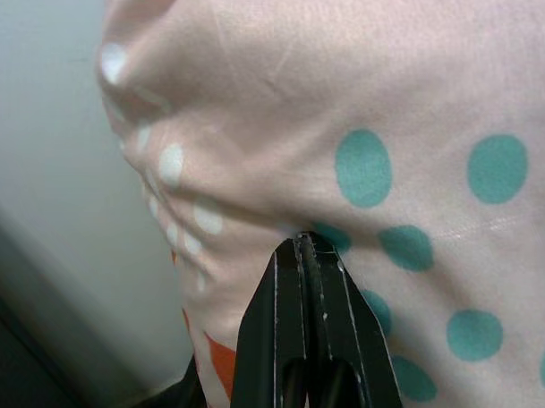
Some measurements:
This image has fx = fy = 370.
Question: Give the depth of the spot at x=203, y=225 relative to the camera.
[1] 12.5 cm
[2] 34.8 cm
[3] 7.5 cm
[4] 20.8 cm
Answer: [1]

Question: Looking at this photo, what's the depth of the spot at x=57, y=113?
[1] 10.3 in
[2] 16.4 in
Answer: [2]

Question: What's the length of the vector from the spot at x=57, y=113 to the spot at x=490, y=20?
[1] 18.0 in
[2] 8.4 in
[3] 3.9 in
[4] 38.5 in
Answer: [1]

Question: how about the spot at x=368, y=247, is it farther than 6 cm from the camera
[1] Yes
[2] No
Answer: [1]

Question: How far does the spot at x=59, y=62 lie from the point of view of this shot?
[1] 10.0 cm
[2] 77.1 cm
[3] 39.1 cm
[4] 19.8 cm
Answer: [3]

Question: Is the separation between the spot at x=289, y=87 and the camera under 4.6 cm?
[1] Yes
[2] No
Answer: [2]

